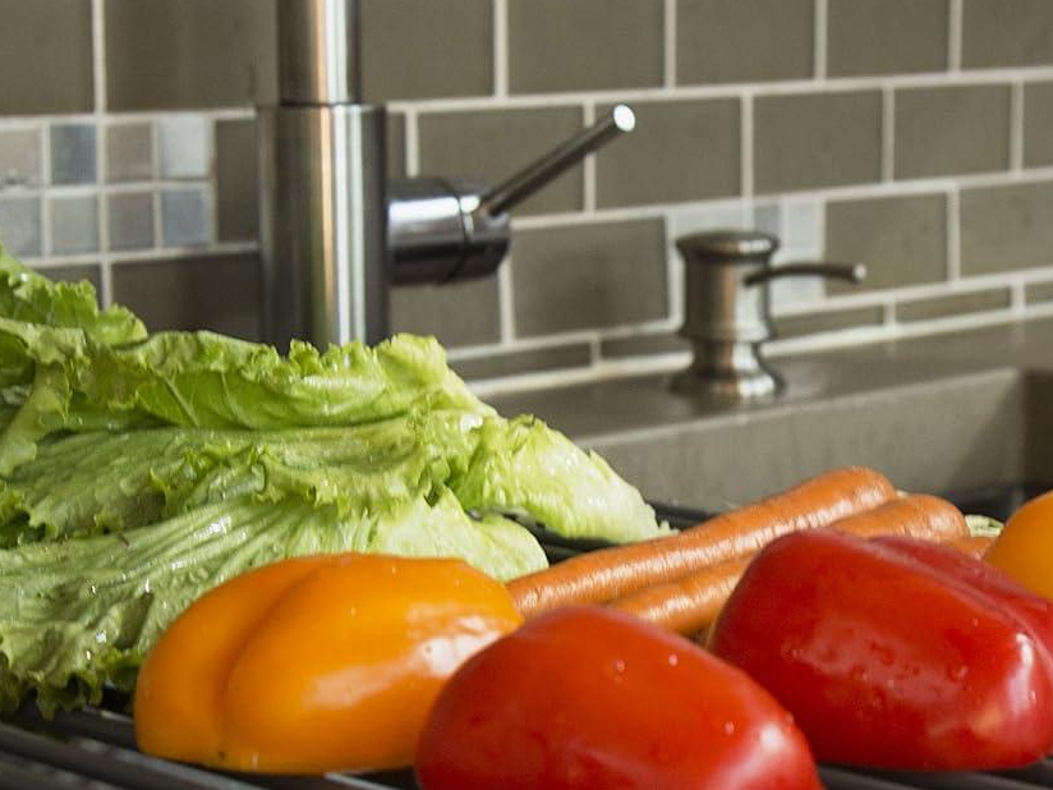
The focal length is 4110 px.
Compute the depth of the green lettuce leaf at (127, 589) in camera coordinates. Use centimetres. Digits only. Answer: 111.1
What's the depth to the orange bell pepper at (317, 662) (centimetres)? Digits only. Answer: 102.9
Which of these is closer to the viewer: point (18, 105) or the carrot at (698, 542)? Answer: carrot at (698, 542)
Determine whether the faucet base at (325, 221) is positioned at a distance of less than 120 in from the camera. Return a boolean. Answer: True
